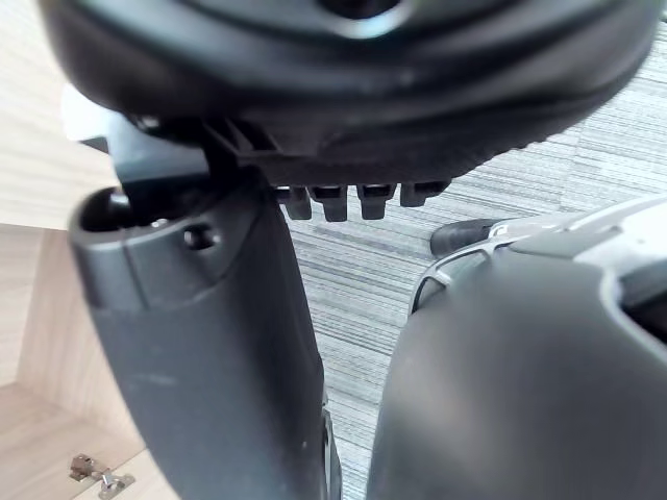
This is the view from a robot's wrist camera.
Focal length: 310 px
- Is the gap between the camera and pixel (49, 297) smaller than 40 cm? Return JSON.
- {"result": false}
